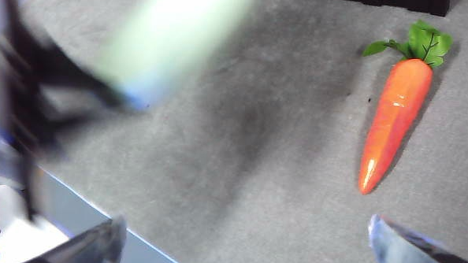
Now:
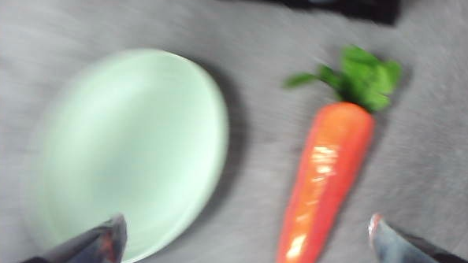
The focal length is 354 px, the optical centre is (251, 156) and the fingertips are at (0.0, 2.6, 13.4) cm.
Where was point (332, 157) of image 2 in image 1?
[402, 95]
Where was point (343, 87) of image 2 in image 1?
[409, 49]
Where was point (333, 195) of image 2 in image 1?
[402, 123]
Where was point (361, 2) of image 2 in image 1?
out of view
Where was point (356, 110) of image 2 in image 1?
[420, 63]
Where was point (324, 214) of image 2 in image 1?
[395, 136]
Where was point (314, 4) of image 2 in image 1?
[384, 0]
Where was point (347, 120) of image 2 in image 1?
[413, 70]
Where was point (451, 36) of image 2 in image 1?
out of view
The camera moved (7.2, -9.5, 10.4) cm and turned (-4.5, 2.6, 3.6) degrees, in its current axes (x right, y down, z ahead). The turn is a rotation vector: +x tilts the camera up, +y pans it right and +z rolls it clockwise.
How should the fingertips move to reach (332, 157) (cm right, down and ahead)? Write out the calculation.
In image 1: (402, 95)
Lens distortion: small
With the camera's turn undone = (402, 95) rotated by (4.5, -2.6, -3.6) degrees = (381, 58)
Shift in y = 58 − 157 = -99 px
Pixels from centre = 58 − 156 = -98 px
Depth = (focal length × move down − pixels from centre × move ahead) / shift = (354 × (-9.5) − (-98) × 10.4) / (-99) = (-3363 − (-1019.2)) / (-99) = -2343.8 / (-99) = 23.7 cm
Right of the camera = (x − centre x) × depth / focal length = (332 − 251) × 23.7 / 354 = 5.4 cm
Down from the camera = (y − centre y) × depth / focal length = (157 − 156) × 23.7 / 354 = 0.1 cm
From the fingertips = (right, down, depth) − fingertips = (5.4, 0.1, 23.7) − (0.0, 2.6, 13.4) = (5.4, -2.5, 10.3) cm
If I closed now, would that point be between the fingertips? no
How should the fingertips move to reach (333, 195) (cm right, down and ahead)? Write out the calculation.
In image 1: (402, 123)
Lens distortion: small
With the camera's turn undone = (402, 123) rotated by (4.5, -2.6, -3.6) degrees = (382, 87)
Shift in y = 87 − 195 = -108 px
Pixels from centre = 87 − 156 = -69 px
Depth = (focal length × move down − pixels from centre × move ahead) / shift = (354 × (-9.5) − (-69) × 10.4) / (-108) = (-3363 − (-717.6)) / (-108) = -2645.4 / (-108) = 24.5 cm
Right of the camera = (x − centre x) × depth / focal length = (333 − 251) × 24.5 / 354 = 5.7 cm
Down from the camera = (y − centre y) × depth / focal length = (195 − 156) × 24.5 / 354 = 2.7 cm
From the fingertips = (right, down, depth) − fingertips = (5.7, 2.7, 24.5) − (0.0, 2.6, 13.4) = (5.7, 0.1, 11.1) cm
If I closed now, would that point be between the fingertips? no
